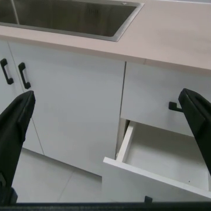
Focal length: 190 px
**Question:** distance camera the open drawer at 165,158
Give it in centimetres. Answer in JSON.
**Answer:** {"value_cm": 70.9}

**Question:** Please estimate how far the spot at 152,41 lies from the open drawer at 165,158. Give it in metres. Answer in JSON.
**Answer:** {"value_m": 0.419}

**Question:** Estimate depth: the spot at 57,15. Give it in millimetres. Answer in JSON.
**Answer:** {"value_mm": 893}

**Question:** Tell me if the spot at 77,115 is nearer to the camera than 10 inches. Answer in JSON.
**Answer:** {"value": false}

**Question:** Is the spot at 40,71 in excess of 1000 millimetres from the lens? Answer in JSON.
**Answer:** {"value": false}

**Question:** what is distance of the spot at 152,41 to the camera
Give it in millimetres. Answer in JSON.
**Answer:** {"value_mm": 530}

